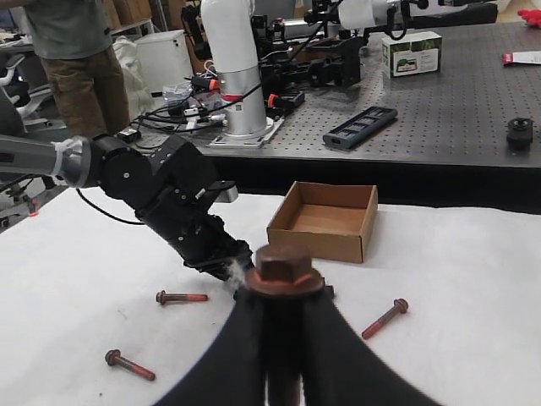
| farther target (the spot at pixel (x=525, y=94), the spot at pixel (x=312, y=164)) | The spot at pixel (x=525, y=94). |
| the spot at pixel (x=373, y=55) behind the spot at pixel (x=482, y=248) (depth) | 75cm. |
| depth diff the spot at pixel (x=491, y=27) - the spot at pixel (x=472, y=61) | 33cm. |
| camera range to the spot at pixel (x=159, y=40) | 351cm. |
